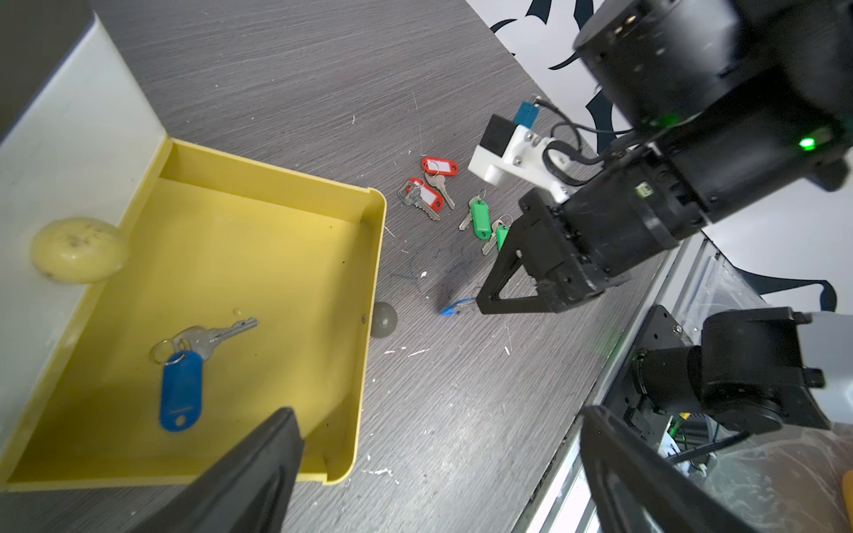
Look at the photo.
Query: Sideways adjustment for the yellow drawer at <253, 239>?
Result: Left 6.3 inches.
Query: After going 5.6 inches forward, am I still short of the yellow drawer at <253, 239>?
Result: Yes.
Query: How far to the left or right of where the gripper is pointing is the blue tag at <182, 374>?
Result: Left 7.1 inches.
Query: In the approach direction, what's the distance between the fingertips and the blue tag at <182, 374>?
Result: 3.6 inches.
